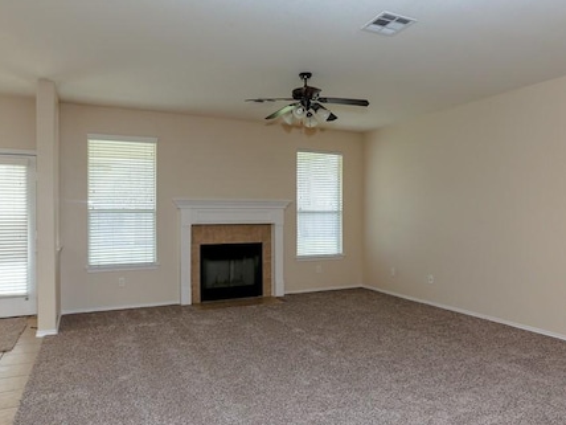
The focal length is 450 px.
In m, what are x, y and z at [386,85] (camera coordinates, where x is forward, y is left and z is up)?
(4.96, -1.14, 1.39)

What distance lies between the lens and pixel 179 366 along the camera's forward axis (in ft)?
12.7

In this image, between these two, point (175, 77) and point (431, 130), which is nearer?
point (175, 77)

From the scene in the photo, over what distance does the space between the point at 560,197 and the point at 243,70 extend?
138 inches

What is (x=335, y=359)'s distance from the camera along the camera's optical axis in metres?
4.03

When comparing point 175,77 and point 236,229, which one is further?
point 236,229

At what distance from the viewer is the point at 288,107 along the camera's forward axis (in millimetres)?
4415

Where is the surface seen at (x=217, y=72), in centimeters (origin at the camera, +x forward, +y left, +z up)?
(452, 65, 140)

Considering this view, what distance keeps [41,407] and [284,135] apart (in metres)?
5.10

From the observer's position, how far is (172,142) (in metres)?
6.40

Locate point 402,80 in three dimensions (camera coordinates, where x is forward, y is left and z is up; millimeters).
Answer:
(4759, -1262, 1392)

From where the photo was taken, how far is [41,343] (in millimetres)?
4533

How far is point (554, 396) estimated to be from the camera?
3175 mm

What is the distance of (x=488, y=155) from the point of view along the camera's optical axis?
5.48m

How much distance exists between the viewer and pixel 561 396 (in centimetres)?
317

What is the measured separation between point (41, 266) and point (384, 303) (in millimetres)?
4351

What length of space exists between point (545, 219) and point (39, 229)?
17.7ft

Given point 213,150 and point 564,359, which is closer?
point 564,359

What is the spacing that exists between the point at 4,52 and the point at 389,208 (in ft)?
17.7

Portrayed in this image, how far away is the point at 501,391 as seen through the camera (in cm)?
328

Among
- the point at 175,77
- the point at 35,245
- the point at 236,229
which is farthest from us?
the point at 236,229

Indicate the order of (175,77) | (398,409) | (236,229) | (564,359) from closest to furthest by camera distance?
(398,409), (564,359), (175,77), (236,229)

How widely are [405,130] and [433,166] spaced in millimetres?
821
